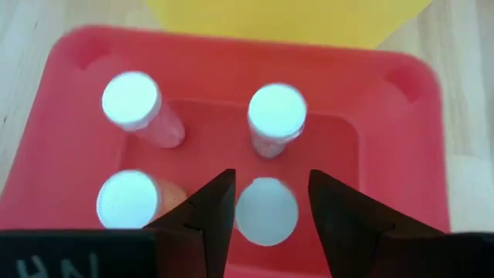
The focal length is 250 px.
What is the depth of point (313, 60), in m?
0.13
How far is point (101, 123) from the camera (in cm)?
15.3
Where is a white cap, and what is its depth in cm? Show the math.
Location: (127, 201)
Edges: (97, 199), (159, 199)
Apparent size = 159 − 97 = 62 px
Actual size ≈ 2.7 cm
Depth = focal length × actual size / apparent size = 250 × 2.7 / 62 = 10.9 cm
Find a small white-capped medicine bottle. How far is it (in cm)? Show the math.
Location: (276, 114)
Edges: (252, 96), (294, 138)
Apparent size = √((294 − 252)² + (138 − 96)²) = 59 px
Actual size ≈ 2.8 cm
Depth = focal length × actual size / apparent size = 250 × 2.8 / 59 = 11.9 cm
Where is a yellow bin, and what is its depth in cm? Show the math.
Location: (352, 23)
Edges: (161, 23), (402, 23)
Apparent size = 402 − 161 = 241 px
Actual size ≈ 16.0 cm
Depth = focal length × actual size / apparent size = 250 × 16.0 / 241 = 16.6 cm
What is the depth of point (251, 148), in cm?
17.6
